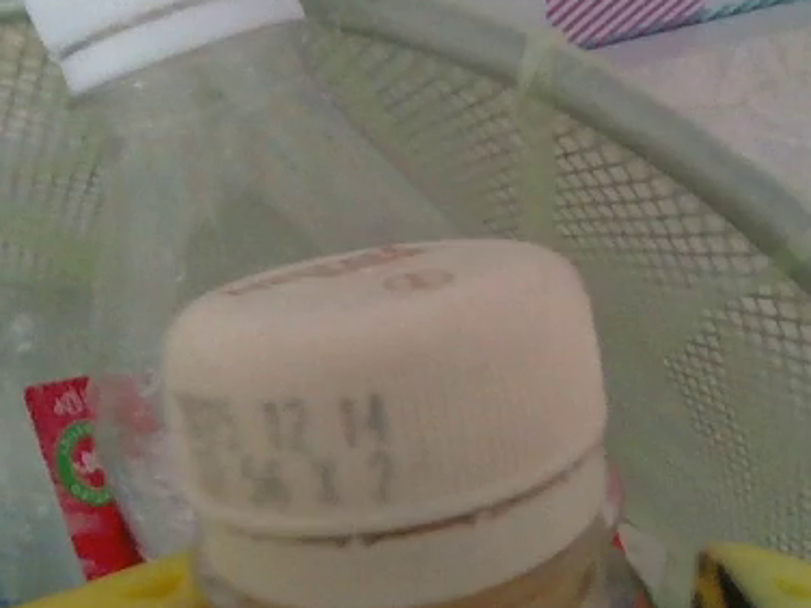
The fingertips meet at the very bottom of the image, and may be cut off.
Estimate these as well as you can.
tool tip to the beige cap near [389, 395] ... 4.7 centimetres.
